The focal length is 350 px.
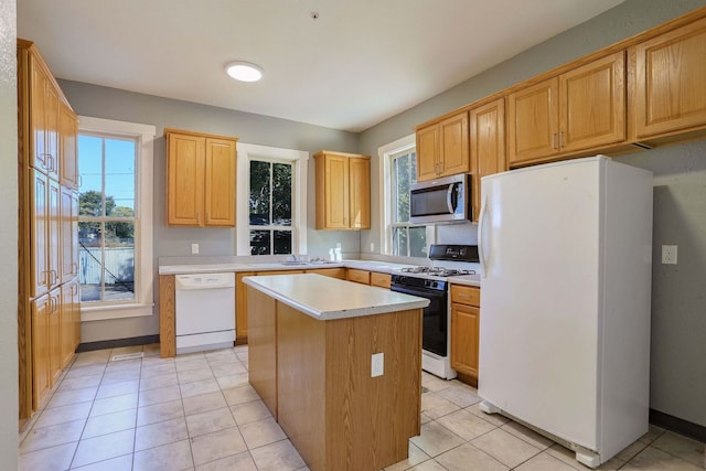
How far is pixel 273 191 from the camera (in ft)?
15.6

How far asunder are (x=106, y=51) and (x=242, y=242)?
2.31m

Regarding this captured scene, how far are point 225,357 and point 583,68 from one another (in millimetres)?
3859

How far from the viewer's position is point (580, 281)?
1.88 metres

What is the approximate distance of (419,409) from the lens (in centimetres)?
187

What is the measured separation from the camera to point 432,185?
11.4 feet

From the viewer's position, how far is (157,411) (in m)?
2.40

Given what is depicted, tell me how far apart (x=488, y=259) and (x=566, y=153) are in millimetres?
919

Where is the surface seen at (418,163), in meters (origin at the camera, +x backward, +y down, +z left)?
(-3.72, -0.77, -0.70)

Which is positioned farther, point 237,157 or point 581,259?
point 237,157

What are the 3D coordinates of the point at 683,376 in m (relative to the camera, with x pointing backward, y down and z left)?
(-2.13, 0.87, -2.03)

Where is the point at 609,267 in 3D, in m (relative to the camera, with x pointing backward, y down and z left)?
(-1.87, 0.17, -1.39)

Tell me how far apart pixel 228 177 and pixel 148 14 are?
180 centimetres

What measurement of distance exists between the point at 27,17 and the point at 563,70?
3867 mm

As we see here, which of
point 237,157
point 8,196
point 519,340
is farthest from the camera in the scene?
point 237,157

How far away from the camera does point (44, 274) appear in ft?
8.02

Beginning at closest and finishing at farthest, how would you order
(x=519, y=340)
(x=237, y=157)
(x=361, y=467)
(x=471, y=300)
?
(x=361, y=467) → (x=519, y=340) → (x=471, y=300) → (x=237, y=157)

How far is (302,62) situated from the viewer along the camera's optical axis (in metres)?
3.18

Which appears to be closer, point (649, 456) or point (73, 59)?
point (649, 456)

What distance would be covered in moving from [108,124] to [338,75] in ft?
8.19

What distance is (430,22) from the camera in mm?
2600

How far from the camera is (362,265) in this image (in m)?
4.16
